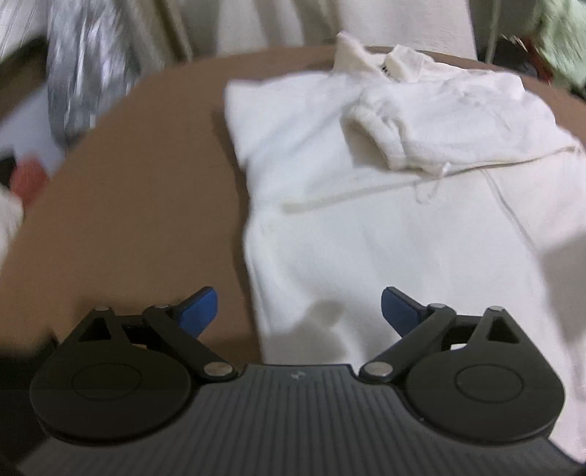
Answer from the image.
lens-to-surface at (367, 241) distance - 20.1 centimetres
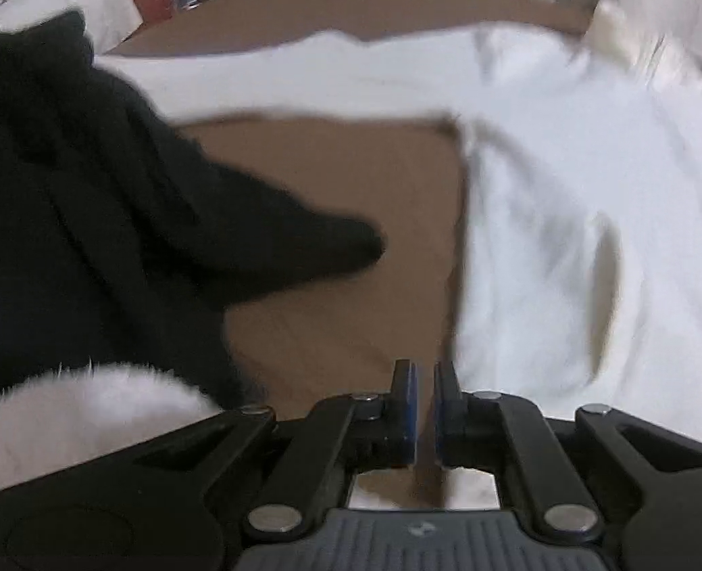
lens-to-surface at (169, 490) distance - 7.0 centimetres
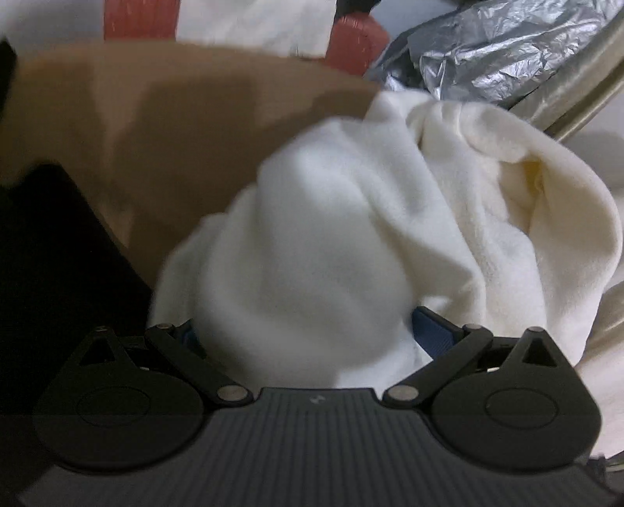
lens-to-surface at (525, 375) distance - 6.0 centimetres
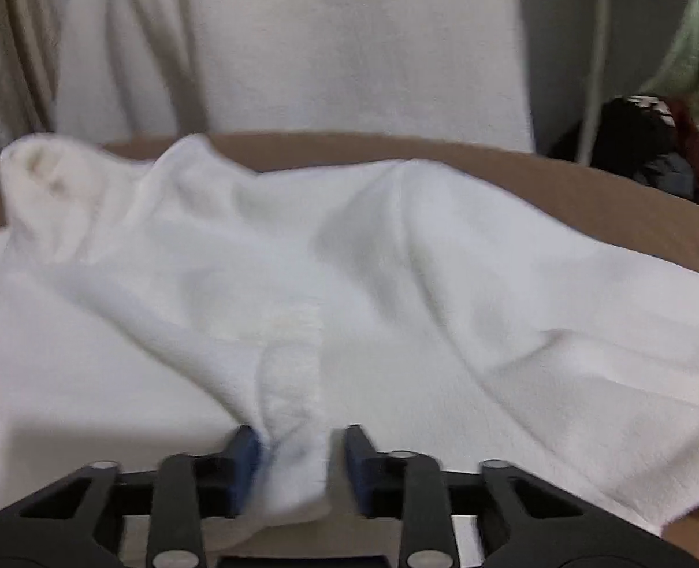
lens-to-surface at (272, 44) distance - 52.2 centimetres
